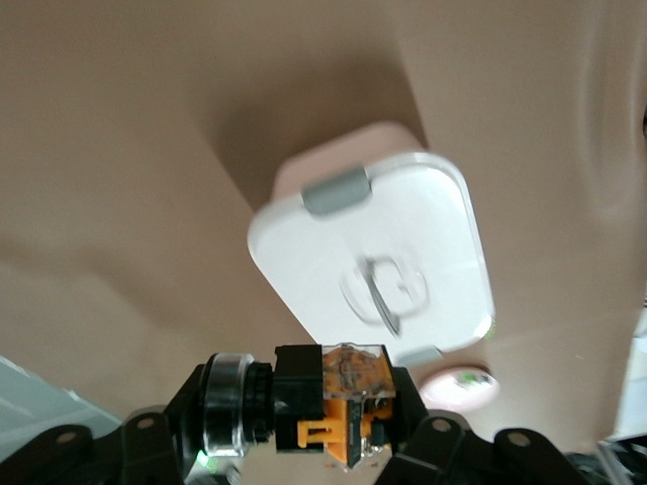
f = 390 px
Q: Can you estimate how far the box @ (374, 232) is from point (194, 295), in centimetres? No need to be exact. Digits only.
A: 39
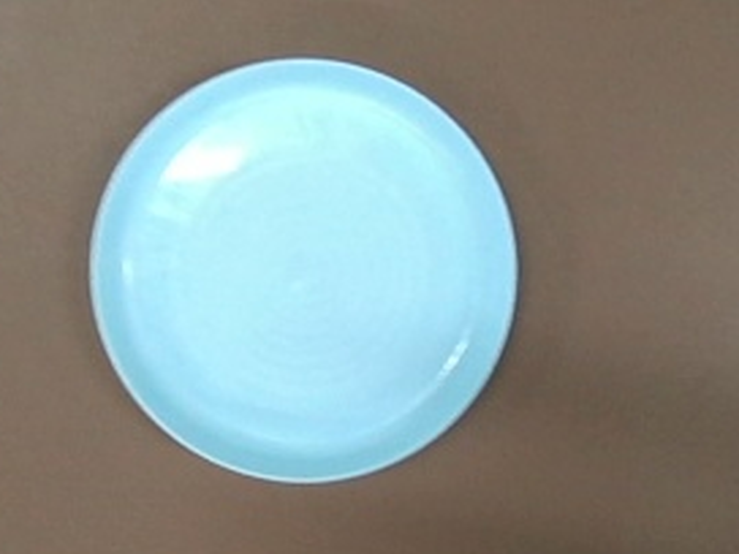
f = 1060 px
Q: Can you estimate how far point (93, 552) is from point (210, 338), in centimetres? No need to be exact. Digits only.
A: 12
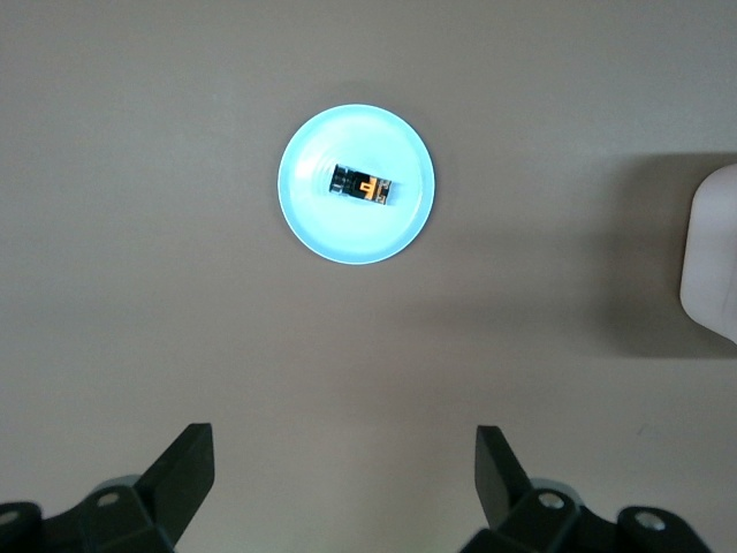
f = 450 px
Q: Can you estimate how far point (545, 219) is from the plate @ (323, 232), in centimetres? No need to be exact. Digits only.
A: 27
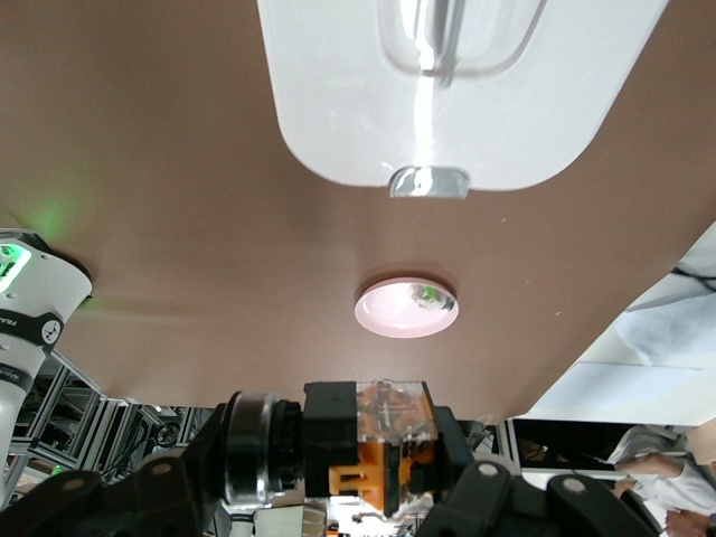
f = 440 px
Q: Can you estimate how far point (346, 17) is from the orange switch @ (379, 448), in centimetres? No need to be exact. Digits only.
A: 24
